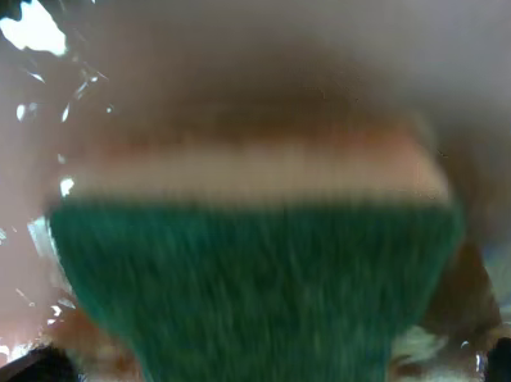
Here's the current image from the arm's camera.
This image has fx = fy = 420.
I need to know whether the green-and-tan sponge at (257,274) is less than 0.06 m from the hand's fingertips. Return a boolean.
true
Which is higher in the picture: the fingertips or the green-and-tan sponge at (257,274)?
the green-and-tan sponge at (257,274)
